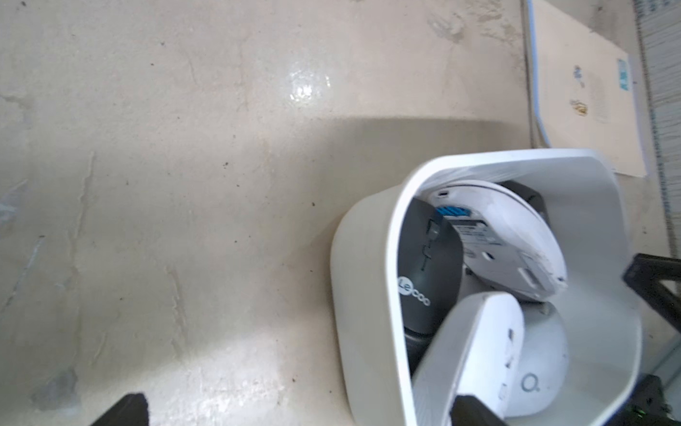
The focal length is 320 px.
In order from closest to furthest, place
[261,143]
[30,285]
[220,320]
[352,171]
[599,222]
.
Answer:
[30,285]
[220,320]
[261,143]
[352,171]
[599,222]

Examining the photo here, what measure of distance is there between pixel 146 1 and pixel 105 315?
0.451 ft

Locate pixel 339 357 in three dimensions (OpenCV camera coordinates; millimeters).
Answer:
(-2, 79, 186)

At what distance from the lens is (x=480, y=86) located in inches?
11.50

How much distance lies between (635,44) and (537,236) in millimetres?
486

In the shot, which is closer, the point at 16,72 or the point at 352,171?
the point at 16,72

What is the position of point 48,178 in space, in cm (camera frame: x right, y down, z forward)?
(-12.0, -1.3, 12.0)

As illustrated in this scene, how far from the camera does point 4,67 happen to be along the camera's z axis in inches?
4.58

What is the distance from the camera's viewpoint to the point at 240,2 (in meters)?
0.18

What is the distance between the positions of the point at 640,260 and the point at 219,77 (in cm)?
27.0

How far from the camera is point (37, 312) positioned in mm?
113

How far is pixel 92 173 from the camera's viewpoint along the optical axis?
129mm

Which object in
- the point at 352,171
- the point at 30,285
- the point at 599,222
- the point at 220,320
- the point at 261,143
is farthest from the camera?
the point at 599,222

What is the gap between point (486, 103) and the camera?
294 millimetres

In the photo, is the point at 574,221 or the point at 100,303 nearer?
the point at 100,303

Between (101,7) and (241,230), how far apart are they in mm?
113

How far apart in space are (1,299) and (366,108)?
0.672 ft

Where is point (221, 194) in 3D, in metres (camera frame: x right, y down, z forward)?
(-0.061, -0.009, 0.159)

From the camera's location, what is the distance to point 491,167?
17.7 centimetres

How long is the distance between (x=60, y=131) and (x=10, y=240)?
4.5 centimetres

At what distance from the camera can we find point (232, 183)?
16.2 cm

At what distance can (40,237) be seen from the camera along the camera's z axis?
0.12 meters

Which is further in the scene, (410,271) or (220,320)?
(410,271)
